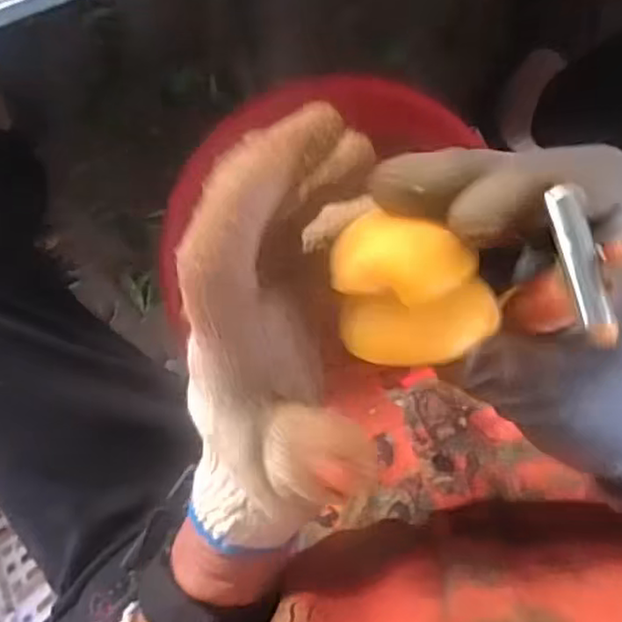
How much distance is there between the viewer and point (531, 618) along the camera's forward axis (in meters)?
0.23

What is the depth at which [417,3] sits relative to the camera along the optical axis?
2.480 ft

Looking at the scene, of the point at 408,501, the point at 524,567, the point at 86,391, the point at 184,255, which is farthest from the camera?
the point at 86,391

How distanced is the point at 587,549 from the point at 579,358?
0.09m

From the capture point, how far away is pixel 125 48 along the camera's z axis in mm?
739

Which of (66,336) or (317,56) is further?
(317,56)

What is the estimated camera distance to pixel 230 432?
0.737 feet

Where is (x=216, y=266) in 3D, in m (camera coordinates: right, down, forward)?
(-0.029, -0.014, 0.201)

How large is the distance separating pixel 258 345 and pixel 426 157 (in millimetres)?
82

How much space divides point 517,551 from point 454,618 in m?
0.04

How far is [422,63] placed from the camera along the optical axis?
76.8cm

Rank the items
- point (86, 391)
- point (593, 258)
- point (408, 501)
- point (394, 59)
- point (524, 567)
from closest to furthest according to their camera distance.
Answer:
point (593, 258)
point (524, 567)
point (408, 501)
point (86, 391)
point (394, 59)

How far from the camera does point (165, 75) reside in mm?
751

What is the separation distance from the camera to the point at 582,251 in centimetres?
17.4

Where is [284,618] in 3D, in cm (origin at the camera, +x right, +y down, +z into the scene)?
(-1.1, 12.2, 25.8)

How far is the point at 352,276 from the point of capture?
0.20 metres

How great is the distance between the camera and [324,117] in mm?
210

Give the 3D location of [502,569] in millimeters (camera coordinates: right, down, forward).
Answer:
(72, 98, 247)

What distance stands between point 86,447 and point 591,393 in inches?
12.25

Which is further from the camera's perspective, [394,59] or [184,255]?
[394,59]

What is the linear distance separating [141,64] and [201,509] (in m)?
0.62

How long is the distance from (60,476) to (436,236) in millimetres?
317

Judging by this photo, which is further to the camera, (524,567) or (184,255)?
(524,567)
